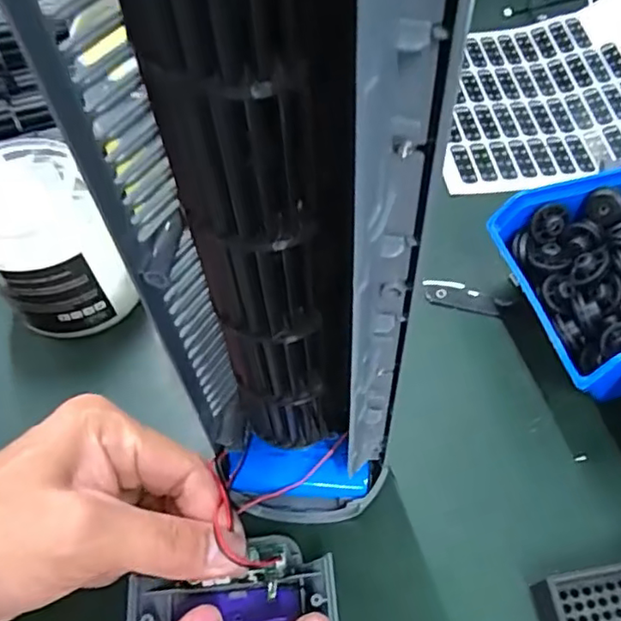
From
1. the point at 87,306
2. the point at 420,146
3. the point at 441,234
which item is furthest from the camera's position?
the point at 441,234

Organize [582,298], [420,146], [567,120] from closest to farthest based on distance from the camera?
1. [420,146]
2. [582,298]
3. [567,120]

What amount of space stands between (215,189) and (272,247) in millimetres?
20

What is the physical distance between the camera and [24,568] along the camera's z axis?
210 mm

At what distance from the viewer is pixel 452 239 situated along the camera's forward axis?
0.405 meters

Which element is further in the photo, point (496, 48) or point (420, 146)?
point (496, 48)

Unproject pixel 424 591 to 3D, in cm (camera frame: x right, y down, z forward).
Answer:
(5.4, 13.4, 27.0)

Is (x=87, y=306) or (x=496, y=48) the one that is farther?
(x=496, y=48)

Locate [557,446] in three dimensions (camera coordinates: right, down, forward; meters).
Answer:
(0.134, 0.074, 0.308)

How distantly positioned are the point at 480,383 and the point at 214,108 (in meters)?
0.246

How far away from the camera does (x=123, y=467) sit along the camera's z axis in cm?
25.3

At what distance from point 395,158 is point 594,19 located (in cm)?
49.2

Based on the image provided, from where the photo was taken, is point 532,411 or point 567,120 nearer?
point 532,411

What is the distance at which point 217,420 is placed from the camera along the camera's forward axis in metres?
0.279

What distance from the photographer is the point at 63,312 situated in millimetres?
344

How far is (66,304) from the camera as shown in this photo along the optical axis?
13.41 inches

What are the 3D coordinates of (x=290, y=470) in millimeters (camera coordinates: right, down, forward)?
(-9, 78, 289)

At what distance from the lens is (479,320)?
359 mm

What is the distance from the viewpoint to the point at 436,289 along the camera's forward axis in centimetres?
37.3

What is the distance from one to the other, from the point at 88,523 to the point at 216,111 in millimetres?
156

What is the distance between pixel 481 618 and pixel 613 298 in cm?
17.8

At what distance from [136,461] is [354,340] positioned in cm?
13.0

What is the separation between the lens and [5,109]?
0.425 m
